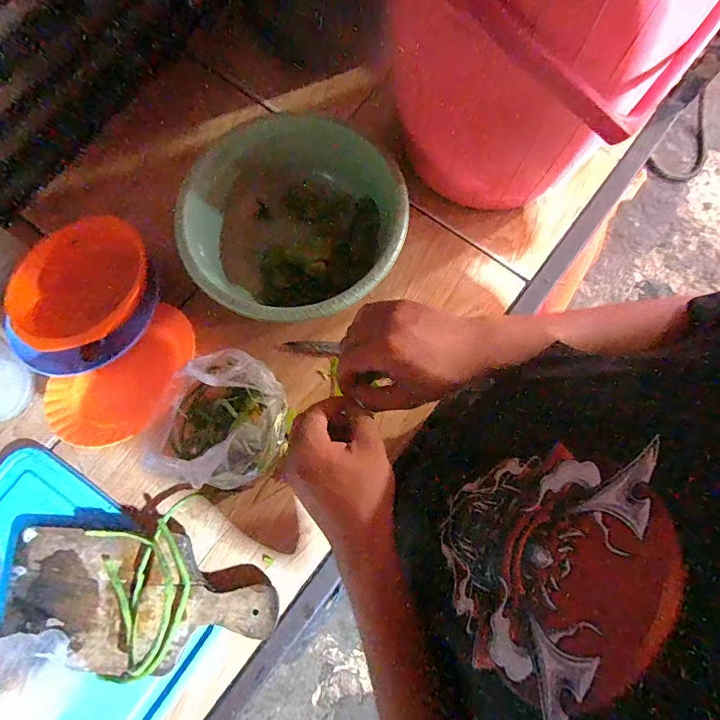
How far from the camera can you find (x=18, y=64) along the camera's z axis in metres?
0.687

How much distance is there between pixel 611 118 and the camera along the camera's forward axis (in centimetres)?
37.7

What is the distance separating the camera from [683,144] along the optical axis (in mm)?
1599

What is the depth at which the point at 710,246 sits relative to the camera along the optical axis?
1.529 meters

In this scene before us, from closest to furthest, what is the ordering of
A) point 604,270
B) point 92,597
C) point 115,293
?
point 92,597 < point 115,293 < point 604,270

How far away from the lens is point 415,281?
64.4cm

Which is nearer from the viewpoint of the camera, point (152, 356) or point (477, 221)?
point (152, 356)

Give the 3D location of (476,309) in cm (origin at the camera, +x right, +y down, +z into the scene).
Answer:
(17.8, -7.8, 64.1)

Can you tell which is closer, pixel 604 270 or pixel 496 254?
pixel 496 254

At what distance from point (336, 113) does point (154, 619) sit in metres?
0.725

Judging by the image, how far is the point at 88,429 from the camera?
545mm

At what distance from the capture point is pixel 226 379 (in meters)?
0.444

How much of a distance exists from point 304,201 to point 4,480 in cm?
57.1

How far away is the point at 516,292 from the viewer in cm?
62.7

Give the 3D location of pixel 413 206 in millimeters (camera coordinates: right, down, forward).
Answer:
(84, -240, 655)

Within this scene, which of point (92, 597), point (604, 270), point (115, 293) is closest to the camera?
point (92, 597)

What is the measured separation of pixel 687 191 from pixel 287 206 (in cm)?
168.2

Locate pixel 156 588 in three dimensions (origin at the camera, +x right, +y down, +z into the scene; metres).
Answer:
(-0.261, 0.293, 0.536)

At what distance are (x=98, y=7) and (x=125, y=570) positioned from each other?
35.12 inches

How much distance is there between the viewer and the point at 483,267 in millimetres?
638

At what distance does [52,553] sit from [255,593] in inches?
10.54

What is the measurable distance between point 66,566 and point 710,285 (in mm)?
1973

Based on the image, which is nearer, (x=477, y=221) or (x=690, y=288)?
(x=477, y=221)
